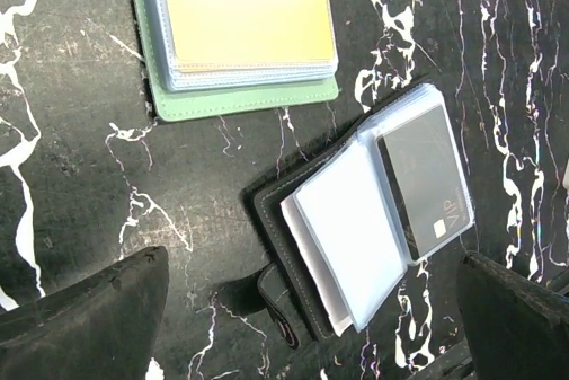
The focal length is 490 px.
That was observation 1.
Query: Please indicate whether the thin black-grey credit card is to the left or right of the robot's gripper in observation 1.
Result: Right.
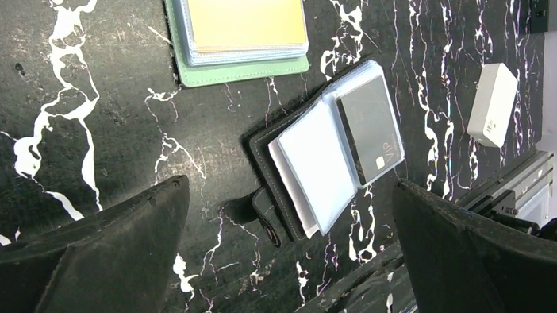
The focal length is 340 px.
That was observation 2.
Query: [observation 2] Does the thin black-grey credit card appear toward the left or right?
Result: Right.
